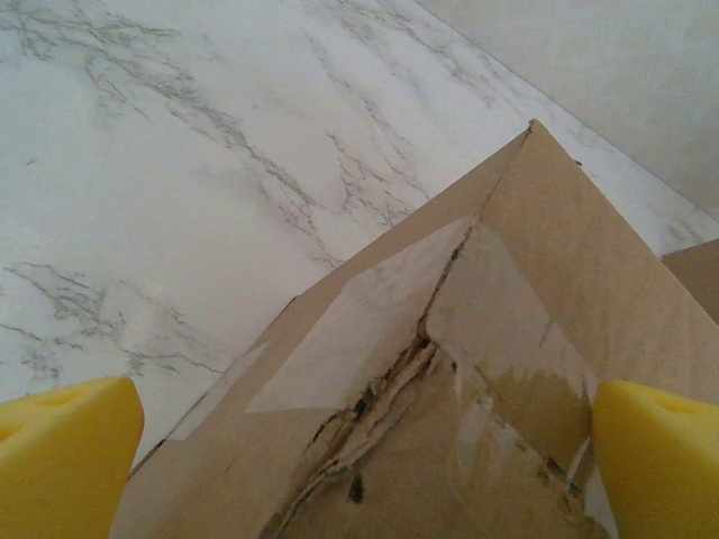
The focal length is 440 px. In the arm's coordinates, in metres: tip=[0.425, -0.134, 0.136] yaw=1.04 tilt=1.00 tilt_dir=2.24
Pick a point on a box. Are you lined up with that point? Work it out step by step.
Box: pixel (412, 399)
Going straight down, the gripper lands at: (362, 404)
Error right in the image ≈ -0.005 m (measured parallel to the ground, though from here the point appears right of the landing spot)
Error up in the image ≈ -0.001 m
Image right, in the arm's axes = (cos(yaw), sin(yaw)) = (cos(1.04), sin(1.04)) = (0.506, 0.862)
Image up, in the arm's axes = (-sin(yaw), cos(yaw)) = (-0.862, 0.506)
Move = error right × image right + error up × image up = -0.005 × (0.506, 0.862) + (-0.001) × (-0.862, 0.506) = (-0.002, -0.005) m
Goal = tip + move = (0.425, -0.134) + (-0.002, -0.005) = (0.423, -0.139) m
Distance to move = √((-0.002)² + (-0.005)²) = 0.005 m
Lined up (within 0.02 m)? 0.005 < 0.02, so yes
